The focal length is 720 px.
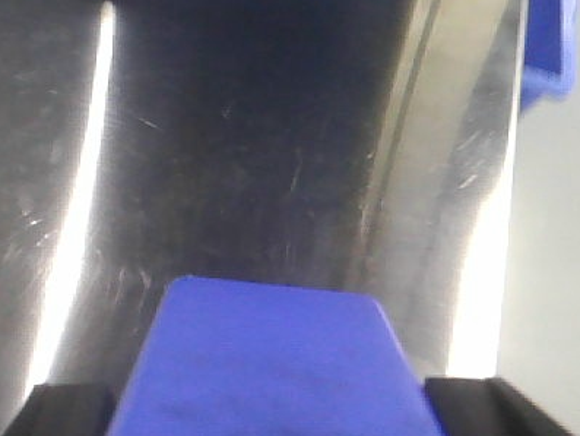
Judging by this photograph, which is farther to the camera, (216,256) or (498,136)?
(498,136)

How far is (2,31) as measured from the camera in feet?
1.17

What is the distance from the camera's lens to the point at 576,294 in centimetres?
114.1

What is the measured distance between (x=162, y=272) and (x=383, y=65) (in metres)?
0.15

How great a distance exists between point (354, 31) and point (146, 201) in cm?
14.1

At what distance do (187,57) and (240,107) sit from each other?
39 mm

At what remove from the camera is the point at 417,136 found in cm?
34.7

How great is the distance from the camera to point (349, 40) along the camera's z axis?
1.215ft

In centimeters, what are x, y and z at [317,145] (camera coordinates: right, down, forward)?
(1.3, -3.4, 34.1)

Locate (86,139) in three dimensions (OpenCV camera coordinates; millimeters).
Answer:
(-94, -36, 332)

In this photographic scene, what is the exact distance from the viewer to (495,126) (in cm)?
35.2

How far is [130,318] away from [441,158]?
0.529 ft

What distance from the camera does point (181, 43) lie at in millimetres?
362

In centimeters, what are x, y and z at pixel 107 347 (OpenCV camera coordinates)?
(-7.5, 5.3, 29.1)

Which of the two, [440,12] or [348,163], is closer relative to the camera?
[348,163]

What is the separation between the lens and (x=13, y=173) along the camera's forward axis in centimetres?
32.2

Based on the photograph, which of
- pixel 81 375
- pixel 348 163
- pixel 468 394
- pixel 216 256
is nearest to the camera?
pixel 468 394

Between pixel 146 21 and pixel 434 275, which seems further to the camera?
pixel 146 21

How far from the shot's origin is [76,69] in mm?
349

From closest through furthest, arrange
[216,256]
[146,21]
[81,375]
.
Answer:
[81,375] < [216,256] < [146,21]

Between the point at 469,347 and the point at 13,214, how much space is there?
0.20 m

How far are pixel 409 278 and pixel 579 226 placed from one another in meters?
0.97

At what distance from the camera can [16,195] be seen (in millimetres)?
317
